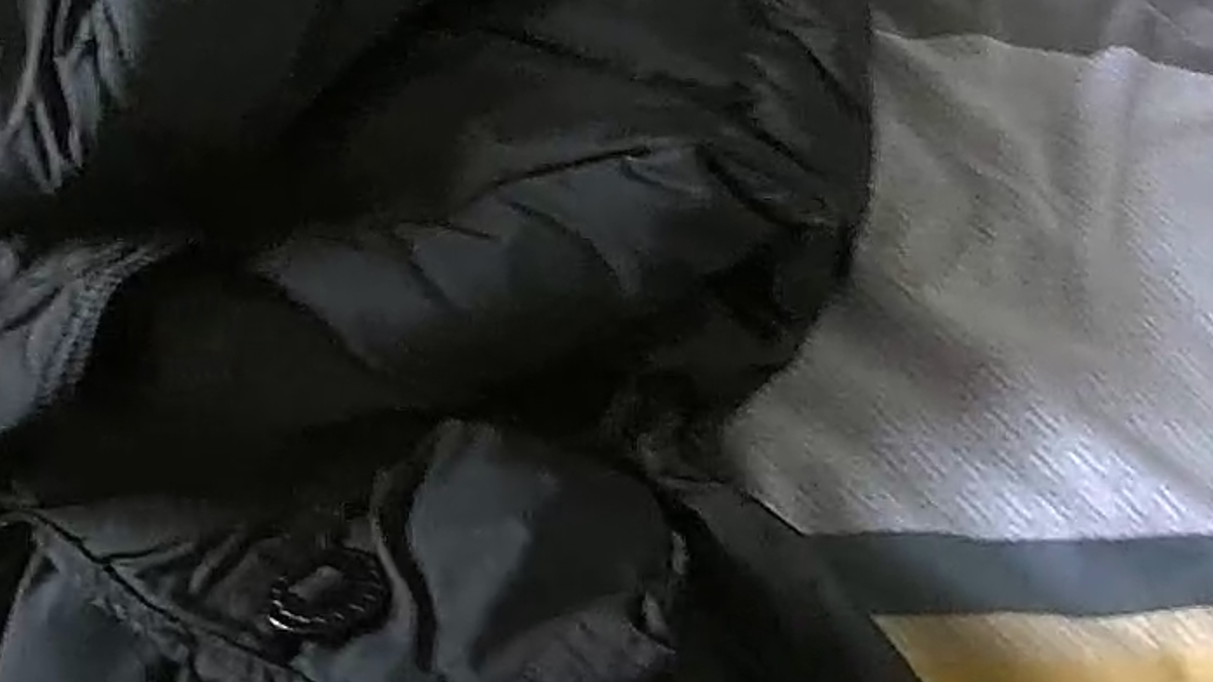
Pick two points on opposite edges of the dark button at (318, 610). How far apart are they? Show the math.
True size ≈ 2.7 cm
Endpoints: (281, 636), (382, 568)
Apparent size = sqrt((382 - 281)^2 + (636 - 568)^2) = 122 px
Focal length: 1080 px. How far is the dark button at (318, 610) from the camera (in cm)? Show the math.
Depth = focal length * true size / apparent size = 1080 * 2.7 / 122 = 23.9 cm
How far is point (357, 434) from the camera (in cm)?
25.6
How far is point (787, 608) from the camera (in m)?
0.234
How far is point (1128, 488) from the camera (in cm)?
26.6
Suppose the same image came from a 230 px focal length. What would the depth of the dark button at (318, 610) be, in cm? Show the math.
Depth = focal length * true size / apparent size = 230 * 2.7 / 122 = 5.1 cm
